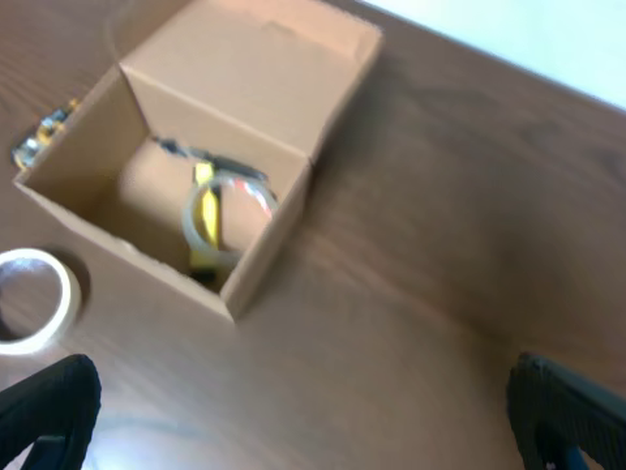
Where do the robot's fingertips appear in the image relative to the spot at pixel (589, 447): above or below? Above
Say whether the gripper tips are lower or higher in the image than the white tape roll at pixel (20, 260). Lower
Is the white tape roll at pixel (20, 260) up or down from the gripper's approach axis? down
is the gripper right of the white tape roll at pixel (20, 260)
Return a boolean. True
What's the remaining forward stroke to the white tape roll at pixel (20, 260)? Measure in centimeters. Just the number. 26.8
